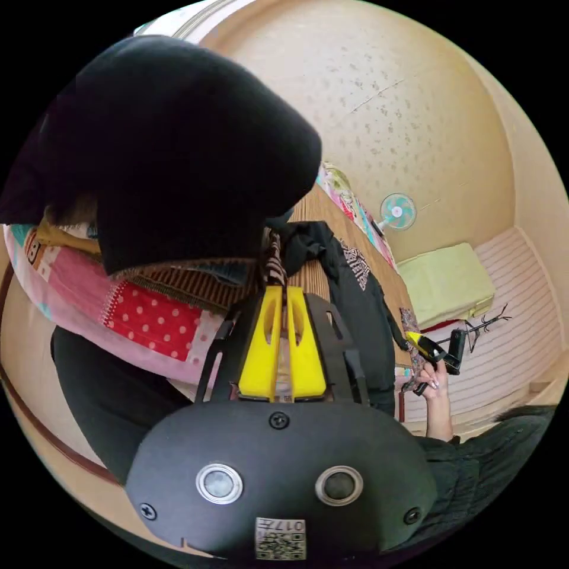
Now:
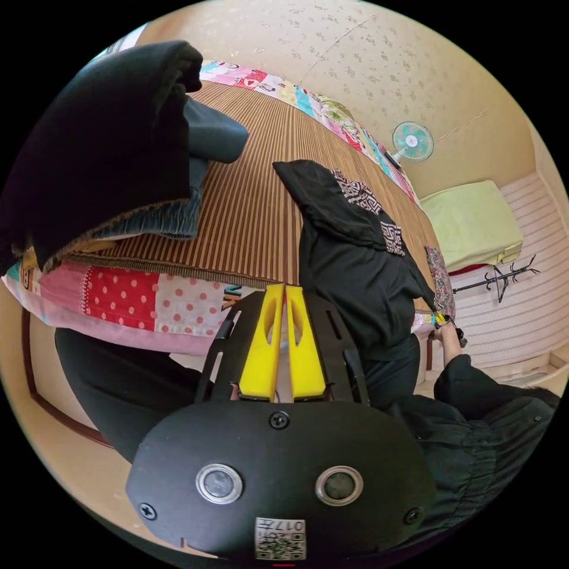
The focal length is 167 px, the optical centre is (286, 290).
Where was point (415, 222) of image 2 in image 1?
[392, 286]
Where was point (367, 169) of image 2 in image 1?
[356, 237]
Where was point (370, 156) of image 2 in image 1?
[359, 225]
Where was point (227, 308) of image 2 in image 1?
hidden
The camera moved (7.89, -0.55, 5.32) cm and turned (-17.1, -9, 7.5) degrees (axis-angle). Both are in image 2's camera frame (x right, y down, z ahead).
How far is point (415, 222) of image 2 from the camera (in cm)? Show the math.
Match in image 1: (392, 286)
Lens distortion: too large to triangulate
Depth by eye ≈ 80.6 cm
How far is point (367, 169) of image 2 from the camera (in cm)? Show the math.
Match in image 1: (356, 237)
Lens distortion: too large to triangulate
Depth by eye ≈ 63.3 cm
